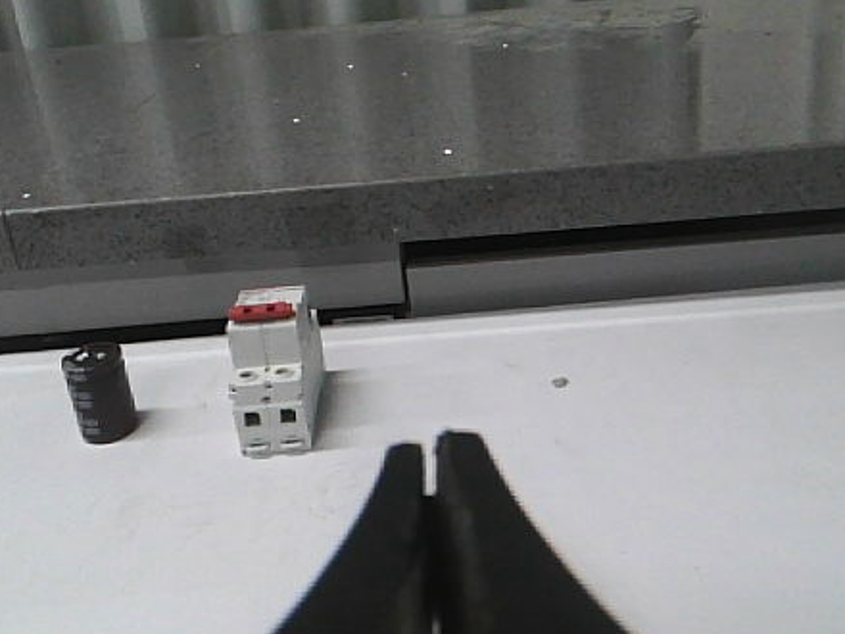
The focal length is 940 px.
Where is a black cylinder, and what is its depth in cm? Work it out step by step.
Position in the image: (96, 379)
Endpoints: (87, 344), (112, 441)
Apparent size = √((112 − 87)² + (441 − 344)²) = 100 px
Actual size ≈ 5.2 cm
Distance = focal length × actual size / apparent size = 940 × 5.2 / 100 = 48.9 cm
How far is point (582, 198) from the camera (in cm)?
55.5
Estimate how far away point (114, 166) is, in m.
0.63
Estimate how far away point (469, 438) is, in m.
0.11
